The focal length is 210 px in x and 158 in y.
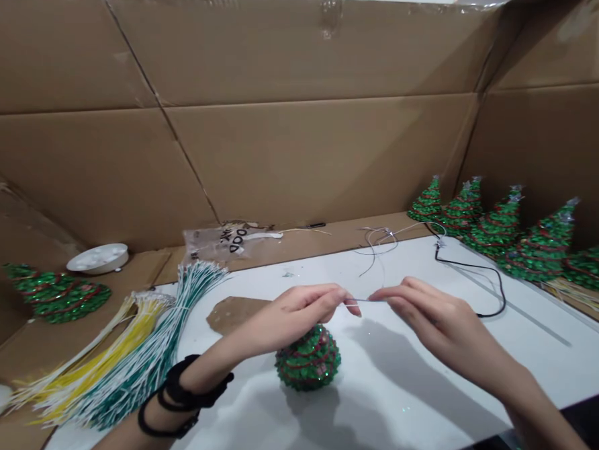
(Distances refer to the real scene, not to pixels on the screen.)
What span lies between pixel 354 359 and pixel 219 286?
1.083 feet

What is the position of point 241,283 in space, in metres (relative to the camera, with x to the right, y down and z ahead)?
(-0.132, 0.180, 0.503)

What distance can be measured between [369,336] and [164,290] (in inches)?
17.97

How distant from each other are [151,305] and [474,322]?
1.687 ft

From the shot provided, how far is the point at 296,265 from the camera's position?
0.539m

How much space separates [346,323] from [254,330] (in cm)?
26.0

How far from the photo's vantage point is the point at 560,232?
1.154ft

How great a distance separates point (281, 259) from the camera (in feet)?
1.824

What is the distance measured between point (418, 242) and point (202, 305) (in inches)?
22.37

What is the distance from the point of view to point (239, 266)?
1.795 ft

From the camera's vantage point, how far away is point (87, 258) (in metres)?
0.559

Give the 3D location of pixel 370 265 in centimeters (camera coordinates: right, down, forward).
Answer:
(17.8, 13.4, 51.6)

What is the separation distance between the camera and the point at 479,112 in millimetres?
501

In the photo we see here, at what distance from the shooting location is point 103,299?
1.606 ft

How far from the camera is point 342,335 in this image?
0.367m

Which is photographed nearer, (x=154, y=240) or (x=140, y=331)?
(x=140, y=331)

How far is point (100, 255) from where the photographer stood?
22.44 inches

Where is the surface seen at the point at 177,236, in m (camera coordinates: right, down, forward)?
(-0.350, 0.042, 0.637)

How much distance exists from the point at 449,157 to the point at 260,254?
0.685 metres
